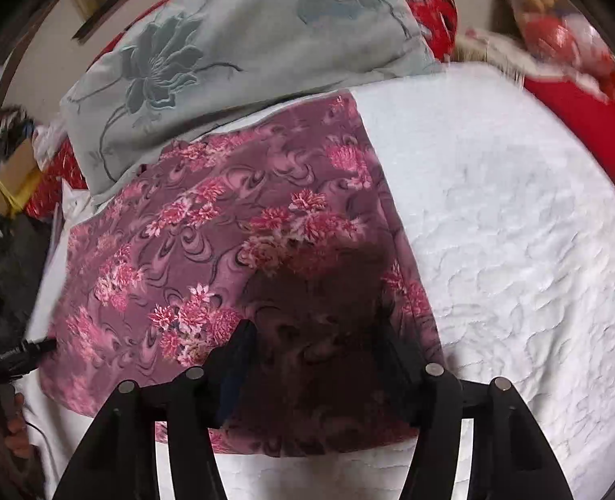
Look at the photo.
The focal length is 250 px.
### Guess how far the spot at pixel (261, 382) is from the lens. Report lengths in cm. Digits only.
9.3

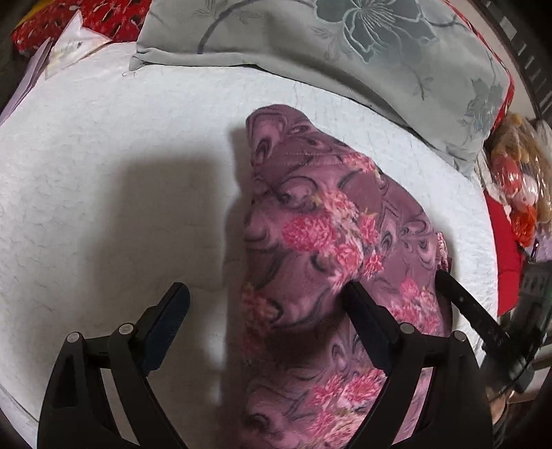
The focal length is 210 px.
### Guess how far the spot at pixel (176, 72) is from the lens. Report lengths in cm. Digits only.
16.2

